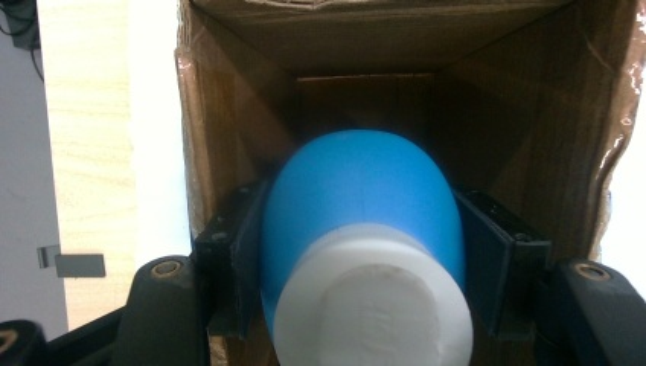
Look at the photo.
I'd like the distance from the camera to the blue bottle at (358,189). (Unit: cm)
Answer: 8.2 cm
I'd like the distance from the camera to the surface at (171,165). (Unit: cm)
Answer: 24.0 cm
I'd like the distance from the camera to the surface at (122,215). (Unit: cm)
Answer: 26.3 cm
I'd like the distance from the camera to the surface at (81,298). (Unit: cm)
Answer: 28.4 cm
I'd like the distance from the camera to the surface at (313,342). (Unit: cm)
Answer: 6.0 cm
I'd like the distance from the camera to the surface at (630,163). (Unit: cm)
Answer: 21.0 cm
